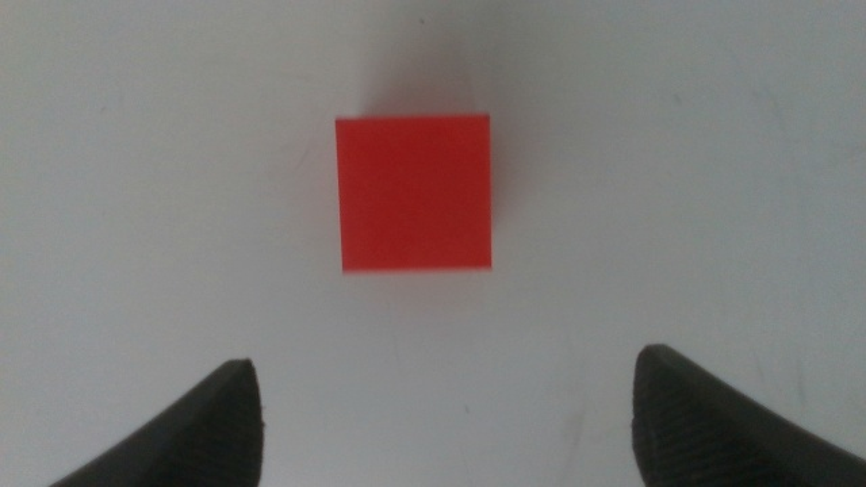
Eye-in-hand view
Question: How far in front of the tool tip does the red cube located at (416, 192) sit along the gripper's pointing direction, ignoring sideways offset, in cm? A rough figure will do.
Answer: 8 centimetres.

